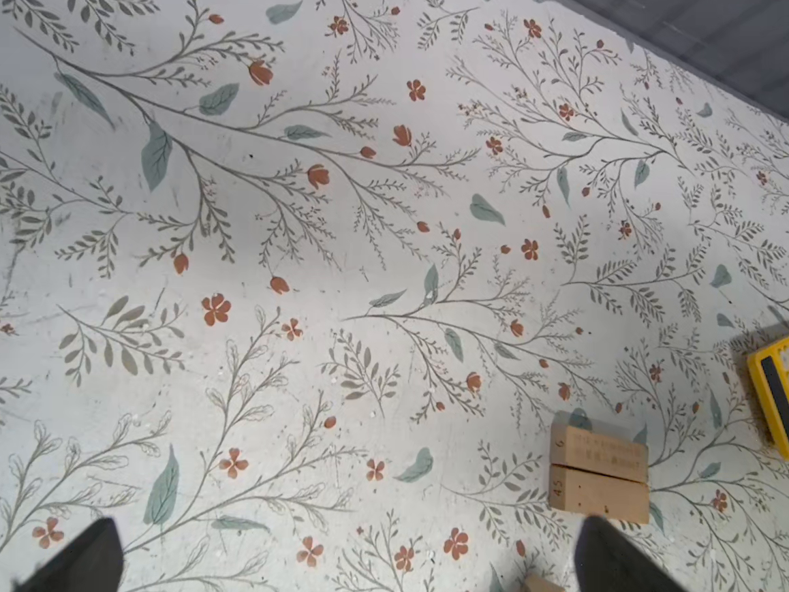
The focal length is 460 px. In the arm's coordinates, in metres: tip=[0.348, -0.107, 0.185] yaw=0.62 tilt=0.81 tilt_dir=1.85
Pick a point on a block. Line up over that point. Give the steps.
Block: at (585, 493)
Spot straight below the gripper: (237, 472)
Error right in the image ≈ 0.227 m
Error up in the image ≈ -0.019 m
Image right, in the arm's axes = (cos(yaw), sin(yaw)) = (cos(0.62), sin(0.62)) = (0.814, 0.581)
Image up, in the arm's axes = (-sin(yaw), cos(yaw)) = (-0.581, 0.814)
Move = error right · image right + error up · image up = 0.227 · (0.814, 0.581) + (-0.019) · (-0.581, 0.814) = (0.196, 0.116) m
Target = tip + move = (0.348, -0.107) + (0.196, 0.116) = (0.544, 0.009) m
Distance to move = √(0.196² + 0.116²) = 0.228 m
Lined up to begin with (within 0.02 m)? 0.228 ≥ 0.02, so no
